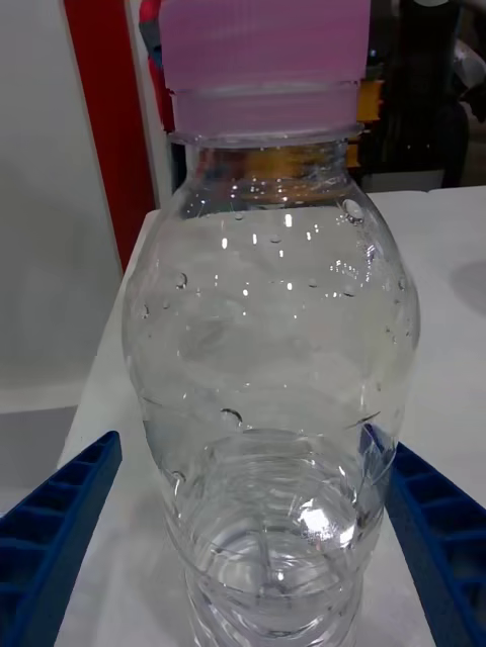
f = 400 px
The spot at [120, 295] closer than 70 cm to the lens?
Yes

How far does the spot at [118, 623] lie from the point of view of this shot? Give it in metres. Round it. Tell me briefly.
The camera is separated from the spot at [118, 623] by 0.17 m.

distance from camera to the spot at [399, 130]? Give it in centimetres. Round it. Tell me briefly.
Relative to the camera, the spot at [399, 130] sits at a depth of 144 cm.

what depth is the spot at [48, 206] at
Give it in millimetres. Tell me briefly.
The spot at [48, 206] appears at a camera distance of 862 mm.

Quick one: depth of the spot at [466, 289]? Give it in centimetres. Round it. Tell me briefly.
The spot at [466, 289] lies at roughly 45 cm from the camera.

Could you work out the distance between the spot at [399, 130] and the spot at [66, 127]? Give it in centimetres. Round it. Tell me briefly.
The straight-line distance between the spot at [399, 130] and the spot at [66, 127] is 118 cm.

